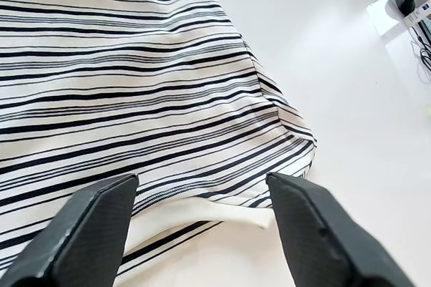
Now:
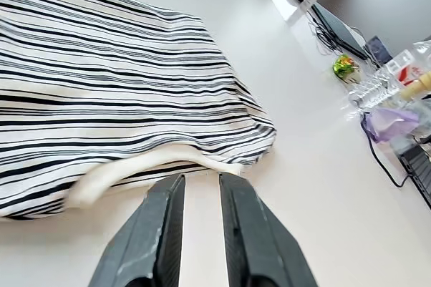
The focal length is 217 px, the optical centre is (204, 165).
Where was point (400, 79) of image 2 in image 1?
out of view
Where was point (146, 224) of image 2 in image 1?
on the gripper
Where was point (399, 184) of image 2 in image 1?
out of view
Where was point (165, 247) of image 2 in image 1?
on the gripper
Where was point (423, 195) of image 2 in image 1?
out of view
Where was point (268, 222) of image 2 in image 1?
on the gripper
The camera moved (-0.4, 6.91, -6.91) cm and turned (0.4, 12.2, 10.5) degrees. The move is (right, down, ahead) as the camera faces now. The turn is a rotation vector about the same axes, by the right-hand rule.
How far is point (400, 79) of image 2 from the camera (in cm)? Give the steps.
In image 1: out of view, so can't triangulate
Depth by eye: about 51.2 cm
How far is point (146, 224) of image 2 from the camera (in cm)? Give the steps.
In image 1: it moves with the camera, so can't triangulate
Depth by eye: about 6.5 cm
